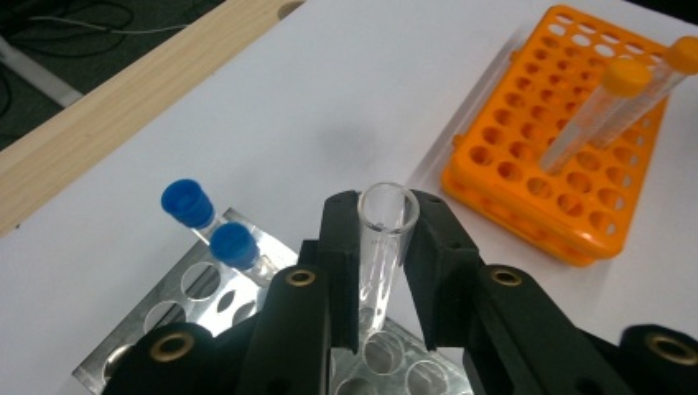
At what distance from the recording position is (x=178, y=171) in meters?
0.29

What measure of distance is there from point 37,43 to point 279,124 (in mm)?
1514

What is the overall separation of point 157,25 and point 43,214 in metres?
1.37

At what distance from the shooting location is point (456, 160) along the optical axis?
0.828 feet

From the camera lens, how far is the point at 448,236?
8.1cm

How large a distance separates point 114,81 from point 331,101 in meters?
0.23

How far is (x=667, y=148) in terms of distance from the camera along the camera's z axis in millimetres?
331

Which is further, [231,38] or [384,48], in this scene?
[231,38]

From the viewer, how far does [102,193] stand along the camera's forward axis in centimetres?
27.9

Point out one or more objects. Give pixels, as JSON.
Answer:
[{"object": "steel tube rack", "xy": [165, 316]}]

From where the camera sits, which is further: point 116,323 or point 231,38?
point 231,38

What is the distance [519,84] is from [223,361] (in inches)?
12.51

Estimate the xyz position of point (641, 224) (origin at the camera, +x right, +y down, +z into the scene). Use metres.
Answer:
(0.241, 0.022, 0.292)

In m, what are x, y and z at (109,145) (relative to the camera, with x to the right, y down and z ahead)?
(-0.221, -0.048, 0.326)

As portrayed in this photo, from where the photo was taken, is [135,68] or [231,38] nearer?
[135,68]

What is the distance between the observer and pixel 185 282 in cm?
17.8

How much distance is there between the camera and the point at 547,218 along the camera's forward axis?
0.23 metres

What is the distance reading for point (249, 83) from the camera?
0.34 m
